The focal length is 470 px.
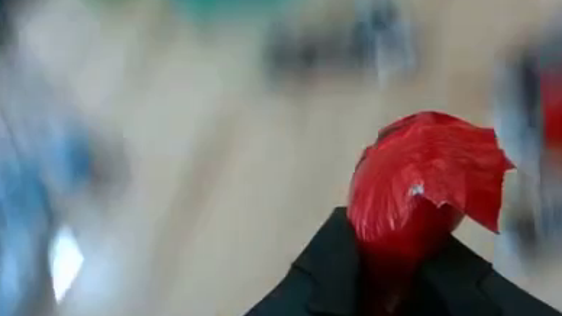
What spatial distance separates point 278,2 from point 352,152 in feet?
0.540

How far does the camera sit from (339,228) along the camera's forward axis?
0.093 meters

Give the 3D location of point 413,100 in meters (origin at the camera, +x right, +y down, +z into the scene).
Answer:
(0.079, -0.034, 0.271)

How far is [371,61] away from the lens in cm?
29.9

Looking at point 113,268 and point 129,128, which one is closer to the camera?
point 113,268

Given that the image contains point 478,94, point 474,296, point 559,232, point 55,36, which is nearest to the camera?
point 474,296

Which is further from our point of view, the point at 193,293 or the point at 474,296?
the point at 193,293

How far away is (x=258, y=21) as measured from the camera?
0.370 metres

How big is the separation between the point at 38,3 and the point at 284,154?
398 millimetres

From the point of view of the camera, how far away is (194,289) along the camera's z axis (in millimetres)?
265

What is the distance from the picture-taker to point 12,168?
0.372 m

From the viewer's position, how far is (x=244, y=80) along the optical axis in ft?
1.114

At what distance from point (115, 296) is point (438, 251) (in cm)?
24.9

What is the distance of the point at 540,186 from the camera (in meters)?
0.214

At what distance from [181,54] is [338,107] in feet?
0.515

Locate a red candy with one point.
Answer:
[426,186]

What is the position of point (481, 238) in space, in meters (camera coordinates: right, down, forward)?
(0.095, 0.038, 0.213)

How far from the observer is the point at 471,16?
28.7 cm
